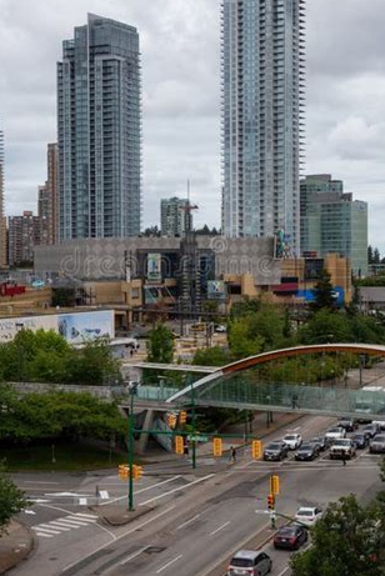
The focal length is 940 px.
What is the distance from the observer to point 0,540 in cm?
4372

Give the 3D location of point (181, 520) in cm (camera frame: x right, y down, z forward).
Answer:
(-53, 1153, 4699)

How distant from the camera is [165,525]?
46095mm

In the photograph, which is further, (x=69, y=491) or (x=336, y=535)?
(x=69, y=491)

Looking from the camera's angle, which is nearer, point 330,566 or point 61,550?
point 330,566

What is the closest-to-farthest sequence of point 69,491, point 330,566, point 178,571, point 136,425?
1. point 330,566
2. point 178,571
3. point 69,491
4. point 136,425

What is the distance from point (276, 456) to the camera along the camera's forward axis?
202 ft

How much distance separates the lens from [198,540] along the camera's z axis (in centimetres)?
4328

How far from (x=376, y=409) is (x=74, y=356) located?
27.2m

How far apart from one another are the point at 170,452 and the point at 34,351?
64.0 feet

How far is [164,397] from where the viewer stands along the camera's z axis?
64.6 m

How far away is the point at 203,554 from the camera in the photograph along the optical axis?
1615 inches

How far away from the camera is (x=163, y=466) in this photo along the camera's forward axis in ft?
199

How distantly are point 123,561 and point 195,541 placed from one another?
164 inches

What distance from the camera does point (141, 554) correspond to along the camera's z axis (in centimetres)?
4142

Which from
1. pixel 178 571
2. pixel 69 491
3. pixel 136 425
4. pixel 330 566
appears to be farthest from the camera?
pixel 136 425

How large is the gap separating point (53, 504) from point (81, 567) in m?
11.7

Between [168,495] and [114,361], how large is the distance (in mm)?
22187

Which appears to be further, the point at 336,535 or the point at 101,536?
the point at 101,536

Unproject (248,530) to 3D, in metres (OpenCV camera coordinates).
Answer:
(2.61, 11.42, 44.70)

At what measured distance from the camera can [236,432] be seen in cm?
7157

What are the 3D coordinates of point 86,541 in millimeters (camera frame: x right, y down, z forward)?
(-4862, 11670, 43521)

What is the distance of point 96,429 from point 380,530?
38.7 m
